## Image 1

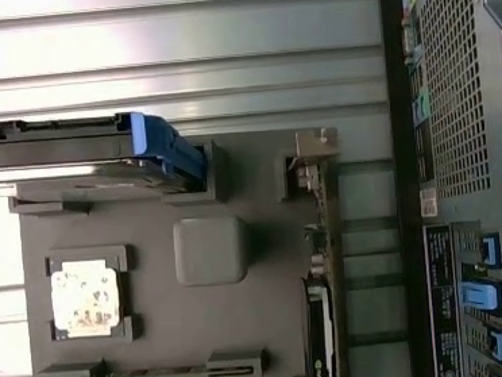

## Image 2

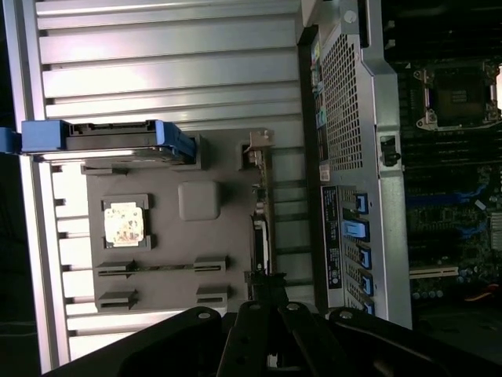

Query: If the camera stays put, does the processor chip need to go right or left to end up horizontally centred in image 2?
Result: right
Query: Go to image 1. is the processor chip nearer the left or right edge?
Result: left
